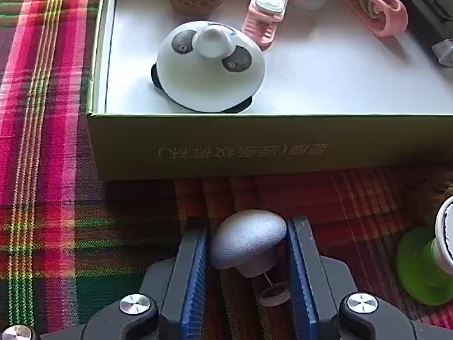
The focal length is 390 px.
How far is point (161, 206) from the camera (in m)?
0.134
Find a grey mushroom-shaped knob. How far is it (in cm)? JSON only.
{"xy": [248, 238], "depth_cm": 10.7}
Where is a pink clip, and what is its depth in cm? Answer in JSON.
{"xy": [267, 4], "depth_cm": 18.1}
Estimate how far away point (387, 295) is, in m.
0.128
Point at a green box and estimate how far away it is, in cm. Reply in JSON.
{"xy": [309, 145], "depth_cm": 13.5}
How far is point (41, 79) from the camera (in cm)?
15.7
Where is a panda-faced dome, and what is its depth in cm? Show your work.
Location: (210, 67)
Opposite edges: (159, 48), (259, 88)
Span in the image = √((259 − 159)² + (88 − 48)²) = 108 px
Actual span ≈ 4.5 cm
Depth = focal length × actual span / span in the image = 390 × 4.5 / 108 = 16.2 cm
